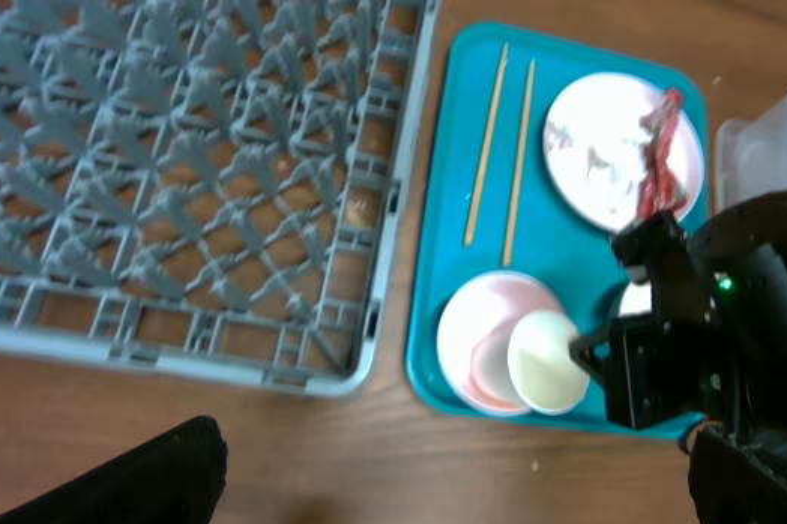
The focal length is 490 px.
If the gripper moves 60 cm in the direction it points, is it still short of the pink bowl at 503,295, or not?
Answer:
no
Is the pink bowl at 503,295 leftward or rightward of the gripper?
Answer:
right
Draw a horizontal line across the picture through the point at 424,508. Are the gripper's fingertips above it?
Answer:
yes
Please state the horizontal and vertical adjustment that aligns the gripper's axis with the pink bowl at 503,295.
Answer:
right 3.9 cm, down 13.7 cm
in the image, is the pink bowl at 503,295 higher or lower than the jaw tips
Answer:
higher
